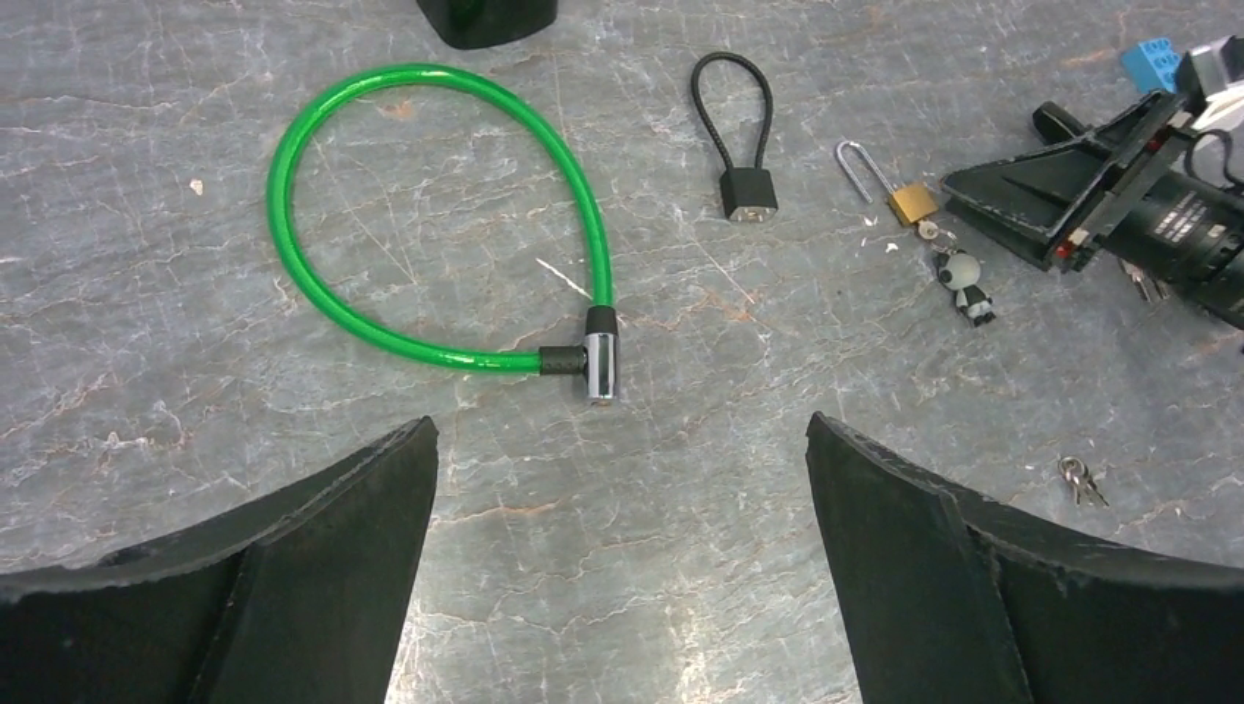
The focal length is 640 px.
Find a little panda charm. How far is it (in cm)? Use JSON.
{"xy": [957, 263], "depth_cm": 44.7}
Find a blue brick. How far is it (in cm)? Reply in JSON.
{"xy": [1150, 59], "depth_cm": 55.1}
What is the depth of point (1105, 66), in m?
0.562
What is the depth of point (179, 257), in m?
0.353
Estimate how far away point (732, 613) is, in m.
0.364
